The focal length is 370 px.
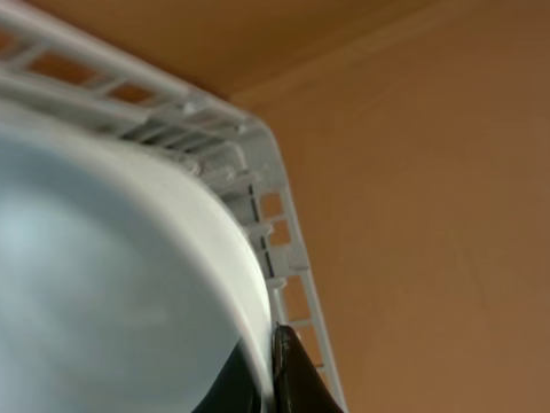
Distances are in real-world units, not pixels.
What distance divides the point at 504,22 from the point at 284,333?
20.59 inches

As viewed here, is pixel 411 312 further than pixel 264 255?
Yes

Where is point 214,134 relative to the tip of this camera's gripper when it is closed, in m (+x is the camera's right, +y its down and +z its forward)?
(-0.058, -0.106, 0.274)

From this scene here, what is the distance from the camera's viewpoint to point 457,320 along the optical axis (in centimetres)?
45.7

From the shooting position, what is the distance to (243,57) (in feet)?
1.54

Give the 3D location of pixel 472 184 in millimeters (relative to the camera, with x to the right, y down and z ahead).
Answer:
(243, -28, 460)

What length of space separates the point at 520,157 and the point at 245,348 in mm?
485

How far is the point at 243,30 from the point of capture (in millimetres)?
425

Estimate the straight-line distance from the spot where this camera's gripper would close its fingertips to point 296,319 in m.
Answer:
0.32

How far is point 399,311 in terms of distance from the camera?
1.552 feet

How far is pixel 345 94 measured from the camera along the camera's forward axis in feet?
1.65

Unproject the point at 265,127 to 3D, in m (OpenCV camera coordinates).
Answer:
(-0.011, -0.084, 0.396)

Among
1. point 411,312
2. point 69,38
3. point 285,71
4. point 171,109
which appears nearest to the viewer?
point 69,38

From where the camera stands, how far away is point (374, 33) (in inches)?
18.91

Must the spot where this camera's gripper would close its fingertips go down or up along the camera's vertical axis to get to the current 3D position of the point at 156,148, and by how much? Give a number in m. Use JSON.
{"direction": "up", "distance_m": 0.088}

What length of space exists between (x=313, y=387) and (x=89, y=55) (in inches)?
8.54

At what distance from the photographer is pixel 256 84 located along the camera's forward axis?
0.53m

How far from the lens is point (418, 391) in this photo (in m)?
0.46

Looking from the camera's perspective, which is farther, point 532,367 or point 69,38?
point 532,367

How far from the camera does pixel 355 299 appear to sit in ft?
1.59

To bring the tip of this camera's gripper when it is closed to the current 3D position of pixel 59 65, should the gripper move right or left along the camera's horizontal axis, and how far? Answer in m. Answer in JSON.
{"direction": "left", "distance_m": 0.122}

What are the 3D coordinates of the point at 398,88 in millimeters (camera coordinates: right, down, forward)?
(160, -153, 485)

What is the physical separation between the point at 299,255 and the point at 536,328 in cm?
29.3

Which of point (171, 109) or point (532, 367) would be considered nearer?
point (171, 109)

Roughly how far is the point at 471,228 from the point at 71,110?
44.3cm

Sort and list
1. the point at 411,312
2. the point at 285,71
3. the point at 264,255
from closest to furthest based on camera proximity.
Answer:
1. the point at 264,255
2. the point at 411,312
3. the point at 285,71

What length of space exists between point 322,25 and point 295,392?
468 millimetres
